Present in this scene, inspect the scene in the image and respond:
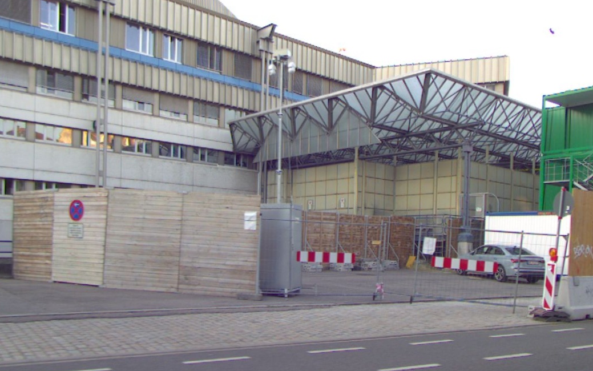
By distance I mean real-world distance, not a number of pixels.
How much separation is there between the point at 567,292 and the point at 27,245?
14.3 m

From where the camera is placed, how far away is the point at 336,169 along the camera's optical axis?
35.3m

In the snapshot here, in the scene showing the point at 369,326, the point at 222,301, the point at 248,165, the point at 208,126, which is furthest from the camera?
the point at 248,165

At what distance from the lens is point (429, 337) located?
9610mm

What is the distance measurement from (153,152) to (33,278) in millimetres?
20221

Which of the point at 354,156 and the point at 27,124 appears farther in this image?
the point at 354,156

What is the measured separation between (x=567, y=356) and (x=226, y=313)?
241 inches

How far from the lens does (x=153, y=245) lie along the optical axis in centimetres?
1407

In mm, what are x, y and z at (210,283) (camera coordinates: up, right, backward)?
(-2385, -2184, -13926)

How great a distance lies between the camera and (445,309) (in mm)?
13980

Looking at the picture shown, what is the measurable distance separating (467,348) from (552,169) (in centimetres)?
2451

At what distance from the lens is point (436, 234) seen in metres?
28.7

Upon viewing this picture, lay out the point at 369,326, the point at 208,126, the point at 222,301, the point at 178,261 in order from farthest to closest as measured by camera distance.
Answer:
the point at 208,126 > the point at 178,261 > the point at 222,301 > the point at 369,326

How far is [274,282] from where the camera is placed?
1457cm

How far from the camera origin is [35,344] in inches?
302

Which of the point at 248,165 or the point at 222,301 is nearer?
the point at 222,301

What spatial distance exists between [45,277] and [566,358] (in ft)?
42.2

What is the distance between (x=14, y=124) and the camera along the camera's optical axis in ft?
102

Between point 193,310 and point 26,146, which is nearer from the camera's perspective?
point 193,310

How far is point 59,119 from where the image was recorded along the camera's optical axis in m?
30.9

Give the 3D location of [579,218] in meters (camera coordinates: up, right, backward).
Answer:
(-0.80, 6.82, -14.00)

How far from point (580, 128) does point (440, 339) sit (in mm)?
23873

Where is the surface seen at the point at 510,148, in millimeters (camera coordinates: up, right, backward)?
(2201, 13535, -36955)
